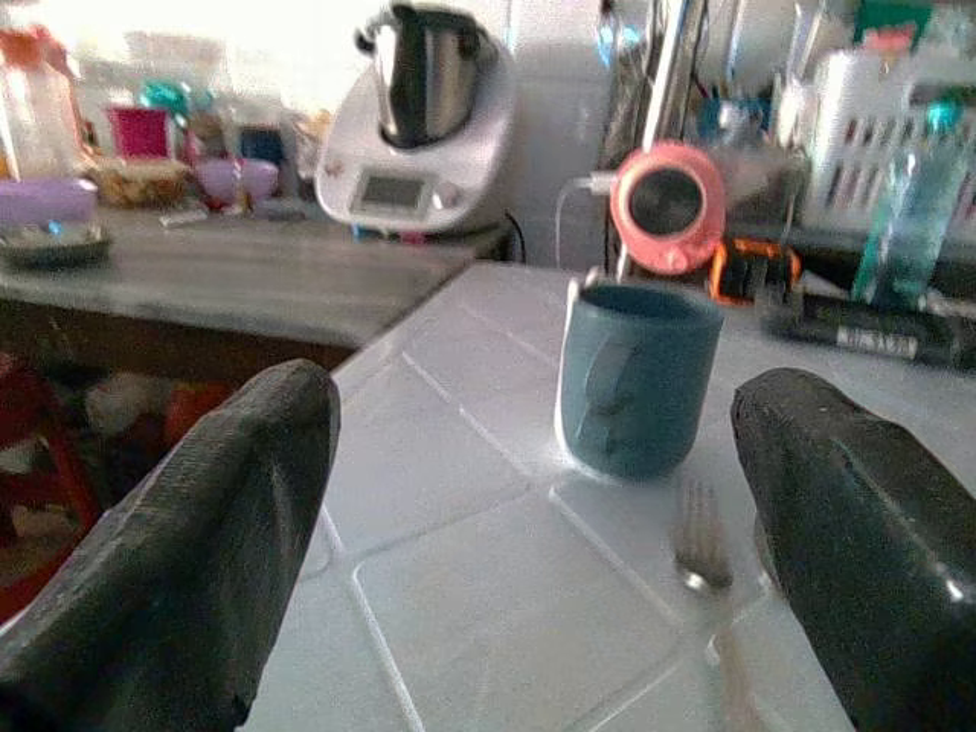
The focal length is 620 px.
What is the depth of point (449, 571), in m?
0.251
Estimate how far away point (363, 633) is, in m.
0.217
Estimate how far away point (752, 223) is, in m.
0.755
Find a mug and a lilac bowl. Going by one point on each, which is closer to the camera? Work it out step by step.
Mug: pixel (638, 342), depth ≈ 28.2 cm
Lilac bowl: pixel (215, 174), depth ≈ 104.4 cm
Compare the depths: 28.2 < 104.4
Closer to the camera: mug
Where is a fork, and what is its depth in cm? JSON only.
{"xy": [703, 565], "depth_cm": 26.1}
